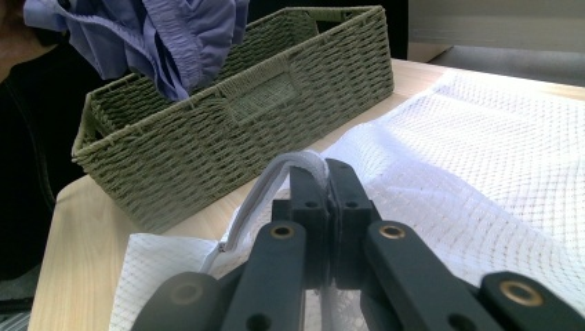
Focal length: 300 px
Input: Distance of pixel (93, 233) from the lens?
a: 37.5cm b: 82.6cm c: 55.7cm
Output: a
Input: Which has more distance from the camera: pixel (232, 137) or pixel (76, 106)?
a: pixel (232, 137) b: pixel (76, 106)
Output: b
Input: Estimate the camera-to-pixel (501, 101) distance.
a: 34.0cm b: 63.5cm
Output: a
